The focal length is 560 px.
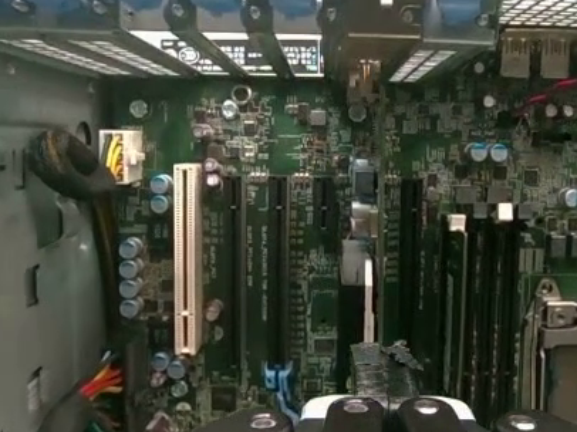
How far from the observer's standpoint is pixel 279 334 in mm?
268

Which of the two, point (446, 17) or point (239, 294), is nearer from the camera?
point (446, 17)

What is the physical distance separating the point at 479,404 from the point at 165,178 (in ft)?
0.600

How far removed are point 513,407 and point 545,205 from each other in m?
0.099

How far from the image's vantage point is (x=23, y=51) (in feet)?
0.609

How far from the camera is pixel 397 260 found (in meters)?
0.262

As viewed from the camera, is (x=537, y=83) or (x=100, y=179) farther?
(x=537, y=83)

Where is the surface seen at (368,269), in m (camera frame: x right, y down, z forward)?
(0.028, 0.018, 0.191)

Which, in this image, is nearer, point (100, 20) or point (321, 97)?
point (100, 20)

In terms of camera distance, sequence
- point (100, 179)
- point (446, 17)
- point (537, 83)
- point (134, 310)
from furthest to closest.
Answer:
point (134, 310) → point (537, 83) → point (100, 179) → point (446, 17)

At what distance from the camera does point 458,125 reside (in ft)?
0.831

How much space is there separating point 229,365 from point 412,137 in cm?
13.7

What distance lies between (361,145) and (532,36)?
8.9cm

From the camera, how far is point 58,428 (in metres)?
0.217

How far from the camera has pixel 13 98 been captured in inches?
7.71

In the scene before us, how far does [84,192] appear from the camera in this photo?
210 mm

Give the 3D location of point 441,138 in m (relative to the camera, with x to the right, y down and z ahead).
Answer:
(0.071, -0.036, 0.254)

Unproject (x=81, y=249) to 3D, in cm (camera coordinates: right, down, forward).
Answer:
(-8.8, 1.4, 25.2)

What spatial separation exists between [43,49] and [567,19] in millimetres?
185

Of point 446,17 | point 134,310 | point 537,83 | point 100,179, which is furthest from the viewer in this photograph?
point 134,310

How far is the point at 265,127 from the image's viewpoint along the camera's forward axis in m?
0.260

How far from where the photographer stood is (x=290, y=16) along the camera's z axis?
0.143 meters

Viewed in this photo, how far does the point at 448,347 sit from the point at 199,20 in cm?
18.8
